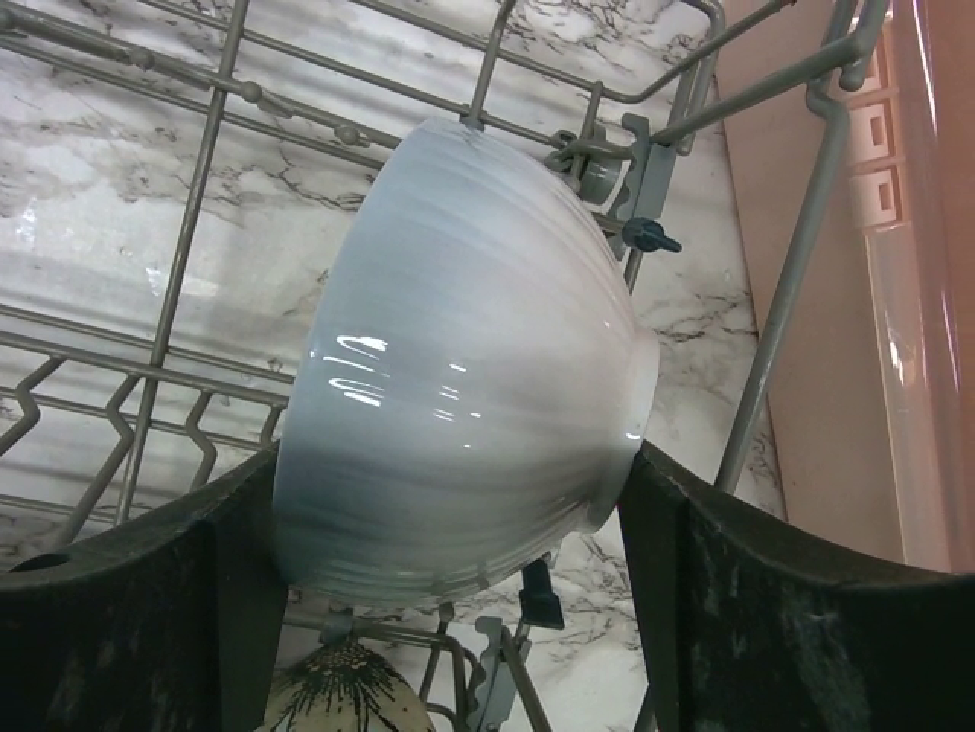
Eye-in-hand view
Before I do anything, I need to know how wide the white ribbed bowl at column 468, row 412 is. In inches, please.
I'd put it at 3 in.
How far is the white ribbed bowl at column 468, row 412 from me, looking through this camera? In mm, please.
Close to 108 mm.
